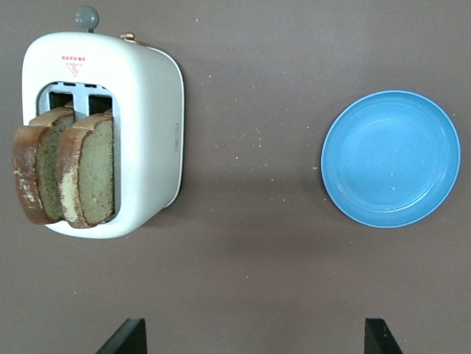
Q1. Please work out how wide the blue plate is. I need it in cm. Digits only.
A1. 19.8

Q2. How far is the slice at (35,141) located from the blue plate at (390,153)? I need it in cm. Digits only.
A2. 43.5

Q3. Range to the slice at (35,141)? I need it in cm. Digits only.
A3. 32.7

